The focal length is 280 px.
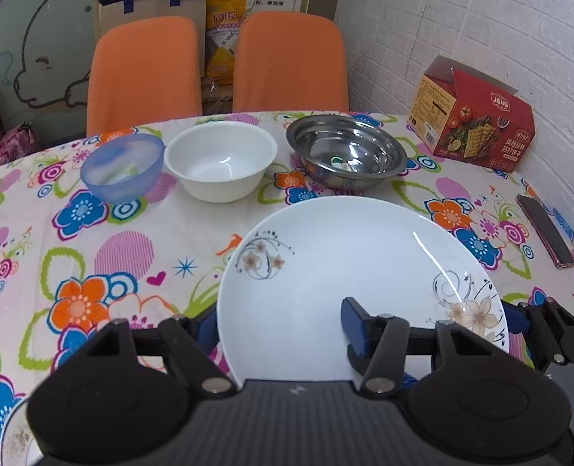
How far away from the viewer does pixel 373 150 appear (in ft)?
1.101

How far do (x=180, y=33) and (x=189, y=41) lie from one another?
4.2 cm

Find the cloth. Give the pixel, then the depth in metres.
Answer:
(115, 249), 0.231 metres

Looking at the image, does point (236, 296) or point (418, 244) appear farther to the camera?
point (418, 244)

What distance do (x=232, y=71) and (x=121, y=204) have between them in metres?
0.983

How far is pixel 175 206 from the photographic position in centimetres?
27.5

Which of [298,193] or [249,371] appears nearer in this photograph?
[249,371]

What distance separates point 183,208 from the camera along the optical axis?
274 millimetres

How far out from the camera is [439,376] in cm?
5.7

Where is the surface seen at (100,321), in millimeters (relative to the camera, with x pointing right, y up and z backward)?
(-154, -72, -183)

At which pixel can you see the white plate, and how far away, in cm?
(351,272), 18.0 cm

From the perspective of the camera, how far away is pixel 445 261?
0.174m

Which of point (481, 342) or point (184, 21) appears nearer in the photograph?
point (481, 342)

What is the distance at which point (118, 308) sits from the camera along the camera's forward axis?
194 millimetres

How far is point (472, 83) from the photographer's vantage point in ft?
1.081

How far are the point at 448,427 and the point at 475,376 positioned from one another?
0.021 meters

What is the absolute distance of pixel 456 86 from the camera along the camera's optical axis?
12.88 inches

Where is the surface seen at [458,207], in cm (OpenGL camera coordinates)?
(23.3, 3.5, -32.8)

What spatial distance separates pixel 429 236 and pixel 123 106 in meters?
0.852
